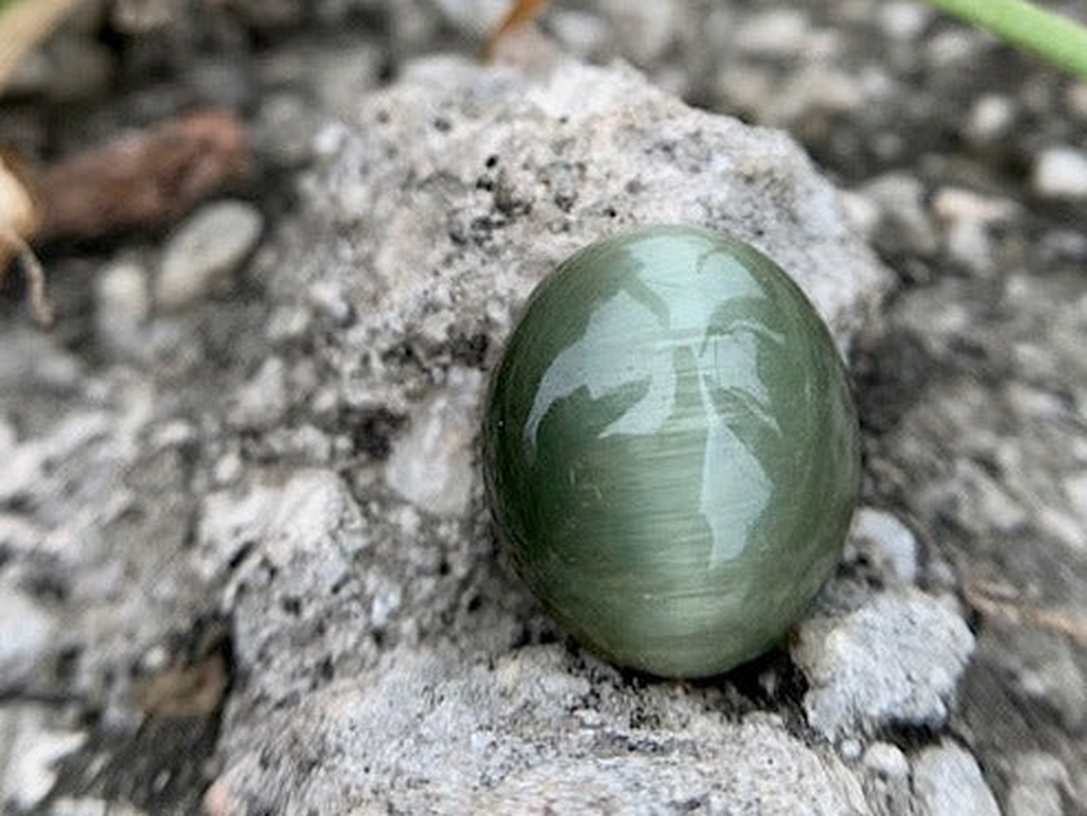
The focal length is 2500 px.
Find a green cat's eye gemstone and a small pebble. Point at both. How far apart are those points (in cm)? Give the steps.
Green cat's eye gemstone: pixel (673, 448), depth ≈ 7.4 cm
Small pebble: pixel (883, 664), depth ≈ 8.0 cm
Difference across the image ≈ 1.0 cm
Depth difference = 8.0 − 7.4 = 0.6 cm
Total distance = √(difference across the image² + depth difference²) = √(1.0² + 0.6²) = 1.2 cm
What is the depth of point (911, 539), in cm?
8.5
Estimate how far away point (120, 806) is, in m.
0.08
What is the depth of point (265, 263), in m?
0.09
